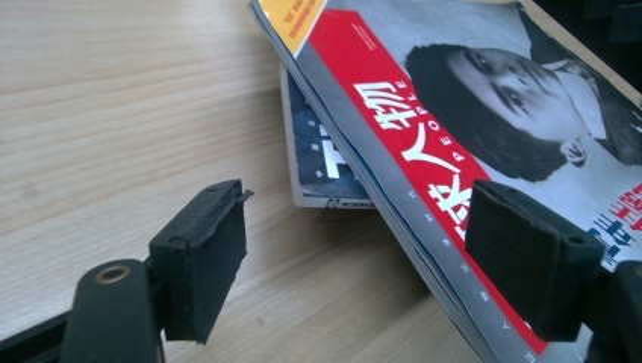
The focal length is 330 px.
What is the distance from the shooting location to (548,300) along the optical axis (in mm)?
67

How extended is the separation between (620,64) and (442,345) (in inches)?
23.32

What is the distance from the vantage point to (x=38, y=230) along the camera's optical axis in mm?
140

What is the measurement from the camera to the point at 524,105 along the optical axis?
21.0 centimetres

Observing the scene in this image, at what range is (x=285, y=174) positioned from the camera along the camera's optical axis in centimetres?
19.5

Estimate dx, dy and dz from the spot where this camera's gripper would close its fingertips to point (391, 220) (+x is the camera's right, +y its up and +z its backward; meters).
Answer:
(0.018, -0.008, -0.015)

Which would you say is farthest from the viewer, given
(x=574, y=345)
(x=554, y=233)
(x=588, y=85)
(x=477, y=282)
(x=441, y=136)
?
(x=588, y=85)

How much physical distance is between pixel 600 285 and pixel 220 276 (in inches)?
3.15

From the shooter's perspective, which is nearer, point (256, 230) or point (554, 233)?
point (554, 233)

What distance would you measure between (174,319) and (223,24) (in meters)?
0.234

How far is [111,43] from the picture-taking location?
0.664 ft

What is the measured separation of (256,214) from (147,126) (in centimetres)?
7.9

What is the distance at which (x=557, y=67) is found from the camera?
0.257 metres

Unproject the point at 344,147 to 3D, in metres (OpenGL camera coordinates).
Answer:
(0.010, 0.014, -0.140)

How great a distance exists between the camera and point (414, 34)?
0.209 metres

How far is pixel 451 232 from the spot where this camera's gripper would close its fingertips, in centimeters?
4.7

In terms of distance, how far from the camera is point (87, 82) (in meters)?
0.184

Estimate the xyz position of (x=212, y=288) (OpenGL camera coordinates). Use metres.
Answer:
(-0.025, -0.024, -0.074)

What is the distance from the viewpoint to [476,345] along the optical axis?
0.360 feet

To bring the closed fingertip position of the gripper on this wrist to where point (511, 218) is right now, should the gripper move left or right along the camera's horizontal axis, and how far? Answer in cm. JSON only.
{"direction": "right", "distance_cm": 3.6}

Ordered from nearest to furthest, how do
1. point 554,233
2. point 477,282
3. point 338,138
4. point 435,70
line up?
point 554,233 → point 477,282 → point 338,138 → point 435,70

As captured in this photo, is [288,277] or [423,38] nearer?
[288,277]

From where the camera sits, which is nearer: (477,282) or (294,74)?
(477,282)

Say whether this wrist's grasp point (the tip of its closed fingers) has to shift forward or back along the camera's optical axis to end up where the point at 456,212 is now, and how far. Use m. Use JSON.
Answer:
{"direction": "forward", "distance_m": 0.025}

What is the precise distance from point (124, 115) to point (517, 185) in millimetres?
212

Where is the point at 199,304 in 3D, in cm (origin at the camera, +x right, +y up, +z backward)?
(-2.5, -2.5, -6.7)

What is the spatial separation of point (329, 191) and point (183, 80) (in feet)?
0.444
